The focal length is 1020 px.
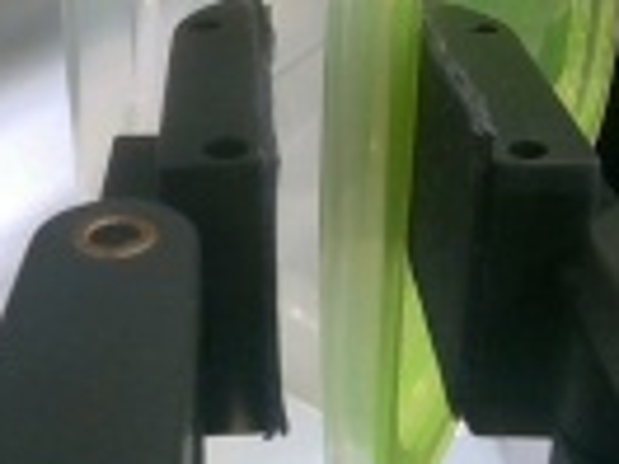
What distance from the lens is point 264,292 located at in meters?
0.089

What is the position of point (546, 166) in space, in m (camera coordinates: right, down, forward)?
(0.019, -0.005, 0.083)

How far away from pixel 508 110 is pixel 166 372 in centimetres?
4.2

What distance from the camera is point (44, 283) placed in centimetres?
7.2

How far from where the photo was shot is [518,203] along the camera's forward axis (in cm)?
8.4

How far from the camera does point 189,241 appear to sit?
0.254 feet

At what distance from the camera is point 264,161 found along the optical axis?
8.6 cm

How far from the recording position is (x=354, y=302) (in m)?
0.117

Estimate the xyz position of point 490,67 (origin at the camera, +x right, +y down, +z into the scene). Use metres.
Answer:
(0.017, -0.016, 0.098)

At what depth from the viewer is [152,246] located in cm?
7.6

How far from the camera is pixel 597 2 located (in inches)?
8.62

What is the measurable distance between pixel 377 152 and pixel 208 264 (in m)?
0.029

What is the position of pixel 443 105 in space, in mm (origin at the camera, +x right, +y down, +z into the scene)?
(13, -12, 98)

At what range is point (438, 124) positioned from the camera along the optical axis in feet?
0.325
